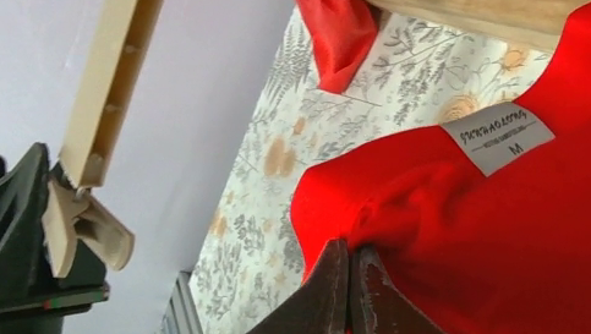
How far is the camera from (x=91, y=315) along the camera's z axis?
753 mm

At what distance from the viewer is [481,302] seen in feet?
0.46

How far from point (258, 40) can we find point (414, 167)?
56.9 centimetres

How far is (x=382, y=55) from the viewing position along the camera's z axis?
43.2 centimetres

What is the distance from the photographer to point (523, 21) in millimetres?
230

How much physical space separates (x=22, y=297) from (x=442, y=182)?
0.759ft

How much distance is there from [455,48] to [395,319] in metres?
0.30

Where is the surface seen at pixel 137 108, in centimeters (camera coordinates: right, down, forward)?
(-19.1, -7.1, 68.0)

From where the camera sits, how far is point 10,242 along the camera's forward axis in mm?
266

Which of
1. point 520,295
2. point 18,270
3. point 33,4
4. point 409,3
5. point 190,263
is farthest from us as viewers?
point 190,263

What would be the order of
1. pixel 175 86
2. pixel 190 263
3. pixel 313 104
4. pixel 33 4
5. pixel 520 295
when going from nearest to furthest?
pixel 520 295 < pixel 313 104 < pixel 33 4 < pixel 175 86 < pixel 190 263

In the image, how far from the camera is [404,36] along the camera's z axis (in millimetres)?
410

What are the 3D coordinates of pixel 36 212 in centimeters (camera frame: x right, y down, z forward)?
(-12.2, 2.2, 26.6)

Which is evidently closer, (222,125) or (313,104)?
(313,104)

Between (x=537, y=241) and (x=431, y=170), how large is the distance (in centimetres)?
3.7

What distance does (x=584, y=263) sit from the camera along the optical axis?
14.4 centimetres

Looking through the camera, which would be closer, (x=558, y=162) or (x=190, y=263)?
(x=558, y=162)

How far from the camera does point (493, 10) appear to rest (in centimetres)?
24.9

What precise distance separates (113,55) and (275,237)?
0.32 metres

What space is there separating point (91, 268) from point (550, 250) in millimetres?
238

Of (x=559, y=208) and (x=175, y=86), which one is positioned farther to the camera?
(x=175, y=86)

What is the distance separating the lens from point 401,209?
0.14 m

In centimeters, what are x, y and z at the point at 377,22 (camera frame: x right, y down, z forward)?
(7.1, -12.3, 45.2)
